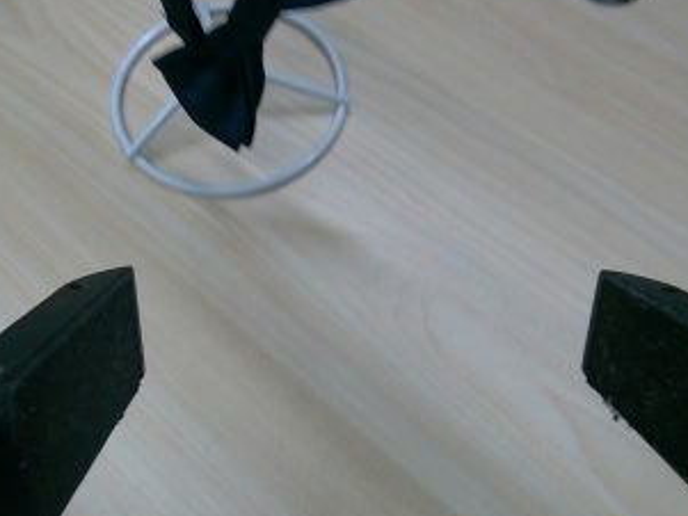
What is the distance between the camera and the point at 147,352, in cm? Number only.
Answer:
23.1
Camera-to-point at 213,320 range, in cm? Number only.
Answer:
23.8
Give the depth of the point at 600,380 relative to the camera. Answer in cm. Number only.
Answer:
9.4
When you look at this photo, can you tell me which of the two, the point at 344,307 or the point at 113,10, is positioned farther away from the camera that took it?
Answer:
point at 113,10
